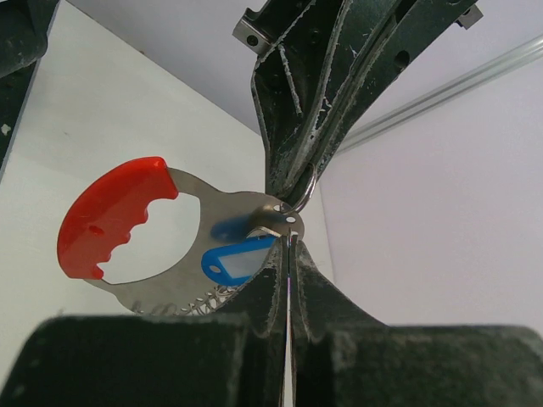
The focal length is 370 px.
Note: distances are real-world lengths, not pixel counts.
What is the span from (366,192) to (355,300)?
0.274m

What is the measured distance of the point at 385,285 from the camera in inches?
32.21

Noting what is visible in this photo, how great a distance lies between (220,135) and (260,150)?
0.427 ft

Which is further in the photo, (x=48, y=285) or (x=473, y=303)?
(x=473, y=303)

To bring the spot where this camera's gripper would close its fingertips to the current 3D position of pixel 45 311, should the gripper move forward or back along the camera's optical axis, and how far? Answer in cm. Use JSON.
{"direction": "forward", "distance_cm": 24.2}

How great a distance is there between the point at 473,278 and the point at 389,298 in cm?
18.4

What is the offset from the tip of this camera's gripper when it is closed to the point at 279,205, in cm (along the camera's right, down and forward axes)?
(-0.4, -1.6, 0.2)

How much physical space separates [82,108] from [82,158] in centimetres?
7.9

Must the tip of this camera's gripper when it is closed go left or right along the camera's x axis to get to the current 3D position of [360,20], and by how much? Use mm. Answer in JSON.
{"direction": "right", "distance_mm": 29}

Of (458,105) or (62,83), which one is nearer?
(62,83)

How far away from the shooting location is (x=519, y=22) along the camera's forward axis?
71.1 centimetres

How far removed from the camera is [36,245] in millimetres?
409

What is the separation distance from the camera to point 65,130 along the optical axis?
488mm

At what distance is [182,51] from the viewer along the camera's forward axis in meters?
0.730

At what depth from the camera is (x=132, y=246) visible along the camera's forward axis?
19.70 inches

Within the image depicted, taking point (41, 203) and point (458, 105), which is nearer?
point (41, 203)

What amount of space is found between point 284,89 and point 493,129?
76.0 cm

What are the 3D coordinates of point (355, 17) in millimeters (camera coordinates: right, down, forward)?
(33, -74, 144)

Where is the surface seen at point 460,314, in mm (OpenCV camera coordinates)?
(373, 219, 698)

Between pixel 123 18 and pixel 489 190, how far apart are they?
781 millimetres

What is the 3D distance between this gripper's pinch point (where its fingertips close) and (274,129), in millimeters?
60

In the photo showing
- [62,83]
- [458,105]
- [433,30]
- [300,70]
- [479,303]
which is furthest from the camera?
[458,105]

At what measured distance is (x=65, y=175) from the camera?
0.465 m

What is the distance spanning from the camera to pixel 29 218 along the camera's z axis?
413 mm

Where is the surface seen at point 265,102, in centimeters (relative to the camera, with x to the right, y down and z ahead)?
(-0.3, -5.1, 18.5)

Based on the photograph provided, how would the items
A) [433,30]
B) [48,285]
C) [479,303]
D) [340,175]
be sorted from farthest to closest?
[340,175] → [479,303] → [48,285] → [433,30]

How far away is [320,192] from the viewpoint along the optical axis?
102.8cm
